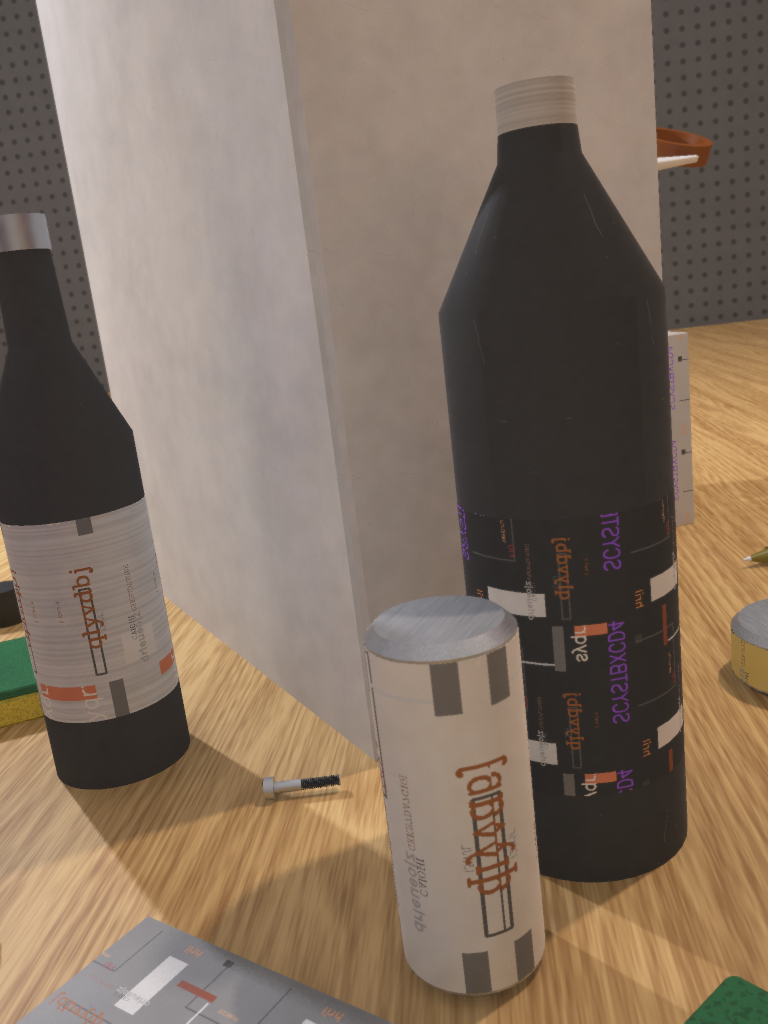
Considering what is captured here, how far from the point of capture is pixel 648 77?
498 millimetres

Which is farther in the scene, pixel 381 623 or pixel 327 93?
pixel 327 93

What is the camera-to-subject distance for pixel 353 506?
17.57 inches

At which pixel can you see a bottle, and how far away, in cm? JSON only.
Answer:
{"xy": [572, 488], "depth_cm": 32.8}

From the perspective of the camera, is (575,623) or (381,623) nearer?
(381,623)

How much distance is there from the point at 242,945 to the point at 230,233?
0.354 meters

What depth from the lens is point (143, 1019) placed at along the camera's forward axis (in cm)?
29.7

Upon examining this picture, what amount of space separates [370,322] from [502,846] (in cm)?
24.7

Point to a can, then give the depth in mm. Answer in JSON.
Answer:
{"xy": [457, 791], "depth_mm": 293}

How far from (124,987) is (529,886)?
14.5 cm

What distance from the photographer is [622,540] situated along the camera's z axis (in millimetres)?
335

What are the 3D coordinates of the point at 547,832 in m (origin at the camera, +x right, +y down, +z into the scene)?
(0.067, 0.132, 0.370)

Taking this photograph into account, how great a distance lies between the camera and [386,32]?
0.415 m

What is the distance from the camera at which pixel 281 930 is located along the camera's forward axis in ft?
1.190

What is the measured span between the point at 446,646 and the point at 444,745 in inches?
1.30

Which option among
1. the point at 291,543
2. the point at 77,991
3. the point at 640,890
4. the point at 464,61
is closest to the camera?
the point at 77,991

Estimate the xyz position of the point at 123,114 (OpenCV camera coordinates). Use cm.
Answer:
(-17.6, -26.9, 60.8)

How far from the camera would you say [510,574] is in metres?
0.347

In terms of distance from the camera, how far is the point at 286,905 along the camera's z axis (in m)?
0.377
